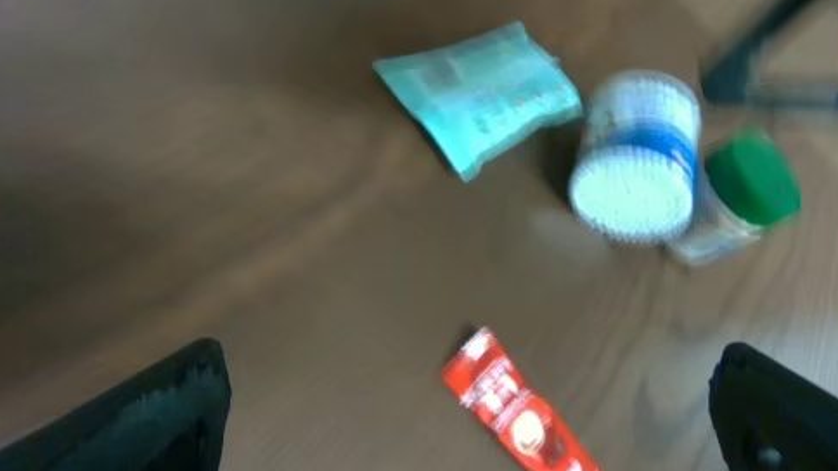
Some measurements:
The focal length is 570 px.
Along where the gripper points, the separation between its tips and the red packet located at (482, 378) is 5.5 inches.
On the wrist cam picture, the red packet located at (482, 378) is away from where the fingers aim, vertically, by 5.8 inches down.
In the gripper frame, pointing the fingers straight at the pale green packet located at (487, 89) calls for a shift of 0.3 inches to the right and 1.5 inches down.
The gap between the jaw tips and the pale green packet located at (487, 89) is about 10.9 inches.
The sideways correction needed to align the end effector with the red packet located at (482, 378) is 0.2 inches to the right.
